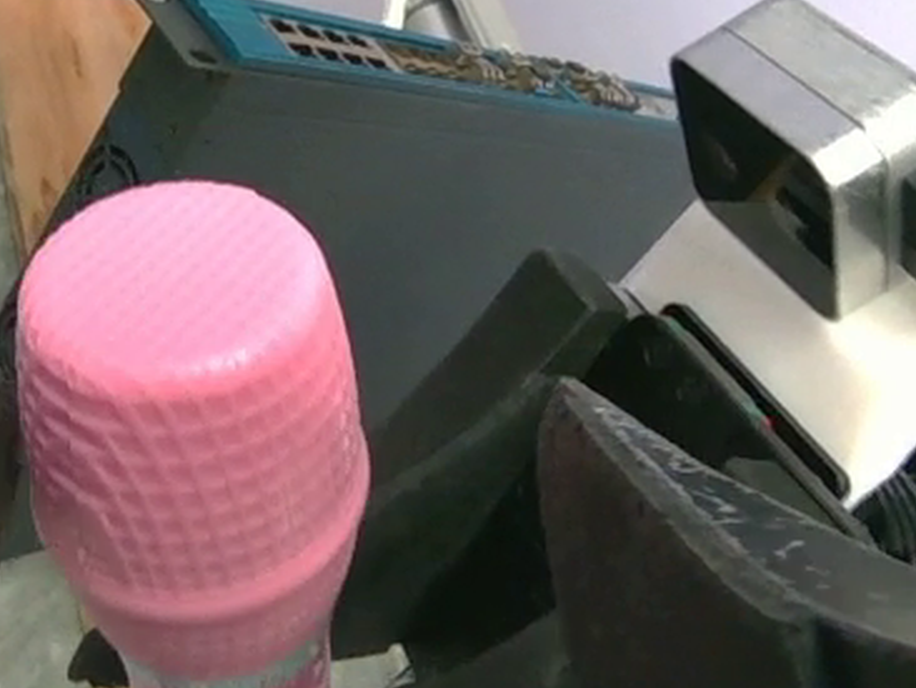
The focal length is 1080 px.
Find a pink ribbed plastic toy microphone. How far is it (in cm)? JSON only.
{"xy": [196, 454], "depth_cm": 11.8}
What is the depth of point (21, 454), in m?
0.148
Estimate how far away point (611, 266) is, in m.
0.690
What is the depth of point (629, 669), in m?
0.100
